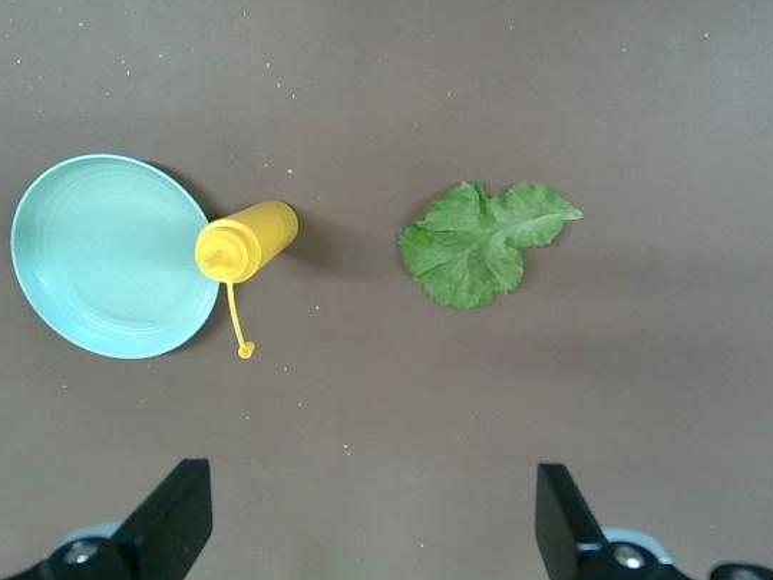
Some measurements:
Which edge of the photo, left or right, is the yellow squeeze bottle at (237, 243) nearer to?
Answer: Left.
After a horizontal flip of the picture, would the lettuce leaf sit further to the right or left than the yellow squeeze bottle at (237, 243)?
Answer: Left.
